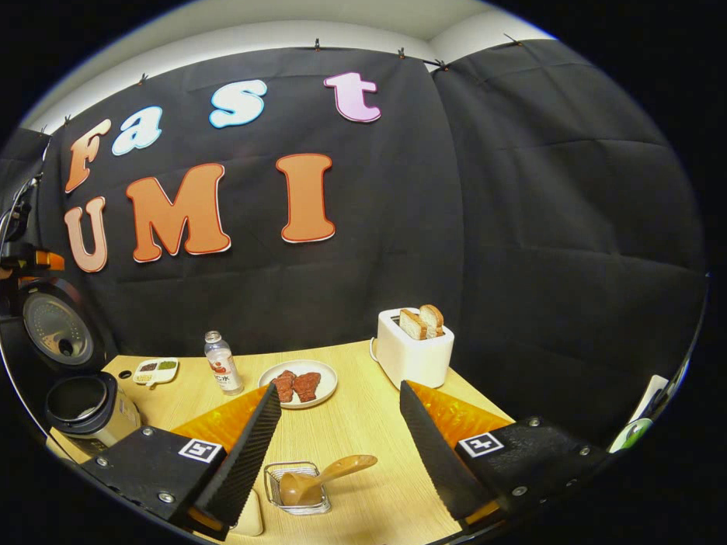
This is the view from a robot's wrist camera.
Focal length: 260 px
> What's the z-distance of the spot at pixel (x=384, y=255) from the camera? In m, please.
0.815m
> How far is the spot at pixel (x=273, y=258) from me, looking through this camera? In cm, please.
71.8cm
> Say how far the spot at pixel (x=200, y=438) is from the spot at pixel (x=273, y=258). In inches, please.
27.5in
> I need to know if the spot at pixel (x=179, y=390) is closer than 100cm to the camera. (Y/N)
Y
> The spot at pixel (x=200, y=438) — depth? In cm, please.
6.4cm
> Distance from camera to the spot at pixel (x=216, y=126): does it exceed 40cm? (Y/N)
Y
